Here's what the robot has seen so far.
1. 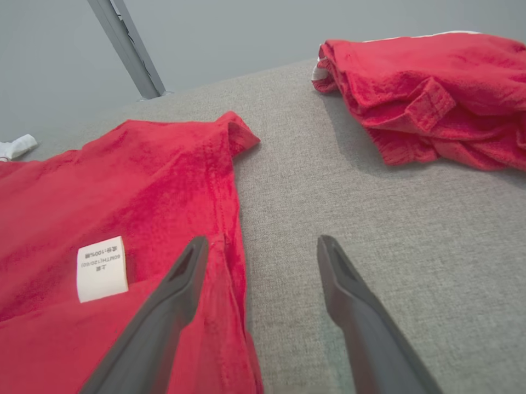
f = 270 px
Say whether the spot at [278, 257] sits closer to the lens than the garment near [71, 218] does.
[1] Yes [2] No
[1] Yes
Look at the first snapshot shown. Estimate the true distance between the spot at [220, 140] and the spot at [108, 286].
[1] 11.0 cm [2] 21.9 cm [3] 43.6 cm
[1] 11.0 cm
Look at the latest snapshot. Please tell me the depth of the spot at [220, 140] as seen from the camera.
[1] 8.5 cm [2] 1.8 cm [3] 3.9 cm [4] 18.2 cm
[4] 18.2 cm
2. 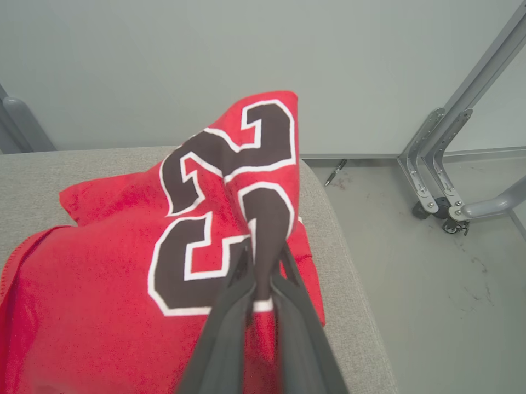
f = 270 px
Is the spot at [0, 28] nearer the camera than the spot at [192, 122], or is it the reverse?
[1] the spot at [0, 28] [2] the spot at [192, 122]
[1] the spot at [0, 28]
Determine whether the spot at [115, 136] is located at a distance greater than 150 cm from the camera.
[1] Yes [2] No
[2] No
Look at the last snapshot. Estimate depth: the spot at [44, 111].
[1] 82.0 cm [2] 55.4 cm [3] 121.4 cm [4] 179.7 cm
[2] 55.4 cm
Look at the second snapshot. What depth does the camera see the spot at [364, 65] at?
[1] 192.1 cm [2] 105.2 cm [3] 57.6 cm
[3] 57.6 cm
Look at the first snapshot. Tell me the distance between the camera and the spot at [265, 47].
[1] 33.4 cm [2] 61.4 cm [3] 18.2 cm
[2] 61.4 cm
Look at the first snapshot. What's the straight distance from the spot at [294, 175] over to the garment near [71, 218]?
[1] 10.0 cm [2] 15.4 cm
[2] 15.4 cm
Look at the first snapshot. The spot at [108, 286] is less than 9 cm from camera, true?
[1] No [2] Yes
[1] No
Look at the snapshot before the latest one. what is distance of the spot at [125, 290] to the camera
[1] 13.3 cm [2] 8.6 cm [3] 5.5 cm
[1] 13.3 cm
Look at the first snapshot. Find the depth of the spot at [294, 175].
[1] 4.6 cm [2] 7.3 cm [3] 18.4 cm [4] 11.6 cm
[3] 18.4 cm
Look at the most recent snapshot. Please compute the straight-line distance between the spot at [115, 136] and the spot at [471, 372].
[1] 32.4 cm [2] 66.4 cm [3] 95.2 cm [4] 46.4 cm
[3] 95.2 cm
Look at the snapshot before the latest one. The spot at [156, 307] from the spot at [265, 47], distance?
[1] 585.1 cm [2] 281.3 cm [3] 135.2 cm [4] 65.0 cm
[4] 65.0 cm
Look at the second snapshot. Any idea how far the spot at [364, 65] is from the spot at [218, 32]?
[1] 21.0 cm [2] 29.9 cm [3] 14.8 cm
[2] 29.9 cm
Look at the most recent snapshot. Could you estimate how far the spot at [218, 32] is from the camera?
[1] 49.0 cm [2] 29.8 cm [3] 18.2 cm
[1] 49.0 cm
